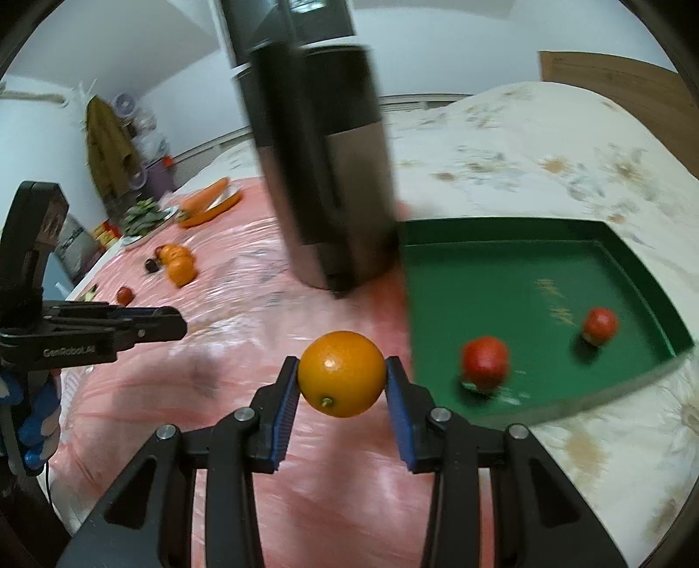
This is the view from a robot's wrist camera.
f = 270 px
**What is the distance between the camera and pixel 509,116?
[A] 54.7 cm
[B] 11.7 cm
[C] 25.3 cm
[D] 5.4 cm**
[A]

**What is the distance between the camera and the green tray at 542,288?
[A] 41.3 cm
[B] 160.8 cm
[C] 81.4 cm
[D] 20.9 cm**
[D]

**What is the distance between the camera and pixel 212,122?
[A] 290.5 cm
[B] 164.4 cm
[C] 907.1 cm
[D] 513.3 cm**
[B]

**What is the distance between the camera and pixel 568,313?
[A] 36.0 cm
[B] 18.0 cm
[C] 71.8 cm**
[B]

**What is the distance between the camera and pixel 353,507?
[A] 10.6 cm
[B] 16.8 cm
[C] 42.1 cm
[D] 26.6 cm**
[A]

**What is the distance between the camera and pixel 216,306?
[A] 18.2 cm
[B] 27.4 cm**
[B]

